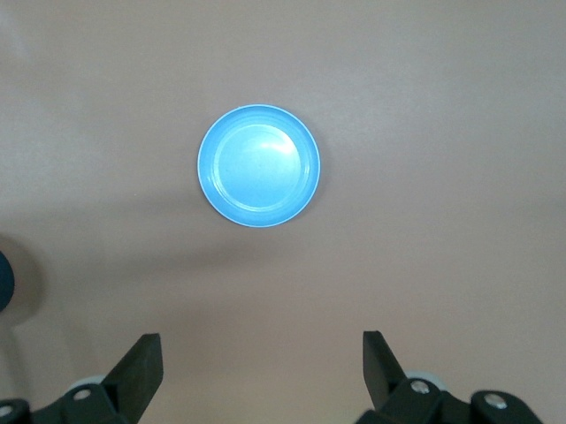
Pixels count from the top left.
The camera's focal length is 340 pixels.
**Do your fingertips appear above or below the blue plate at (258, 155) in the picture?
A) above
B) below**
B) below

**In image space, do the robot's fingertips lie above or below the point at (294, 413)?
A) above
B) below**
A) above

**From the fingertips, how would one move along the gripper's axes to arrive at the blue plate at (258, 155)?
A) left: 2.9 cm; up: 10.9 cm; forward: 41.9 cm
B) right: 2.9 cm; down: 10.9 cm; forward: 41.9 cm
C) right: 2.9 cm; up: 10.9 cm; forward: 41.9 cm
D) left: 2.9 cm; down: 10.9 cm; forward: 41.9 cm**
A) left: 2.9 cm; up: 10.9 cm; forward: 41.9 cm

